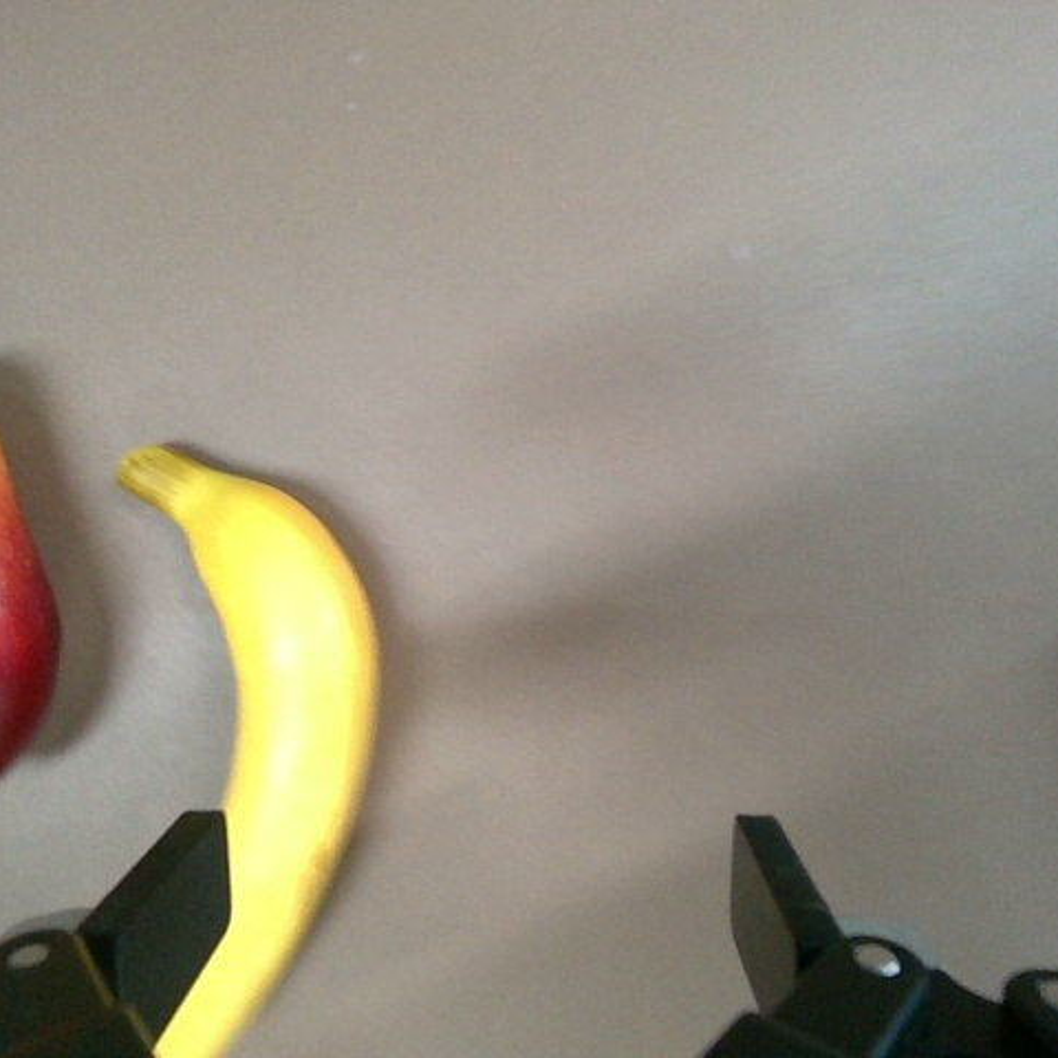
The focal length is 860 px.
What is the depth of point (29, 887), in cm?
26.4
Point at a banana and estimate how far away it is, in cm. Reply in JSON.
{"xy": [278, 578], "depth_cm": 22.8}
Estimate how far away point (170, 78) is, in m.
0.254
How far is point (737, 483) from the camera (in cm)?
26.2
